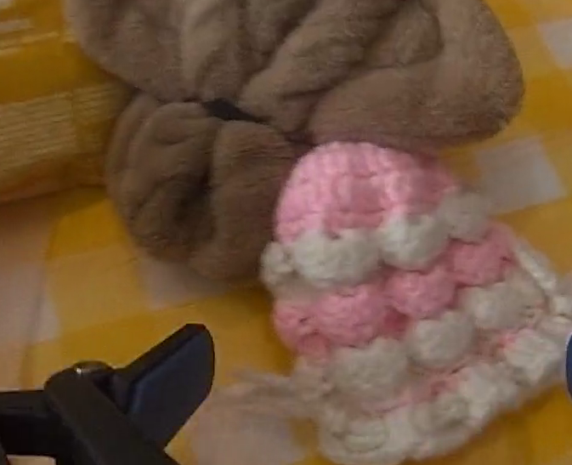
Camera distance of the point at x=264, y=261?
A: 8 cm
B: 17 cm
B

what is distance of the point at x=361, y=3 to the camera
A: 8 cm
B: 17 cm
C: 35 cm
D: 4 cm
B

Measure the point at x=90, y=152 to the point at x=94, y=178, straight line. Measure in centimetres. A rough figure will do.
1 cm.

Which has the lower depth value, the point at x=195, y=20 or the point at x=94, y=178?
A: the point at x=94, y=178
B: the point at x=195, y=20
B

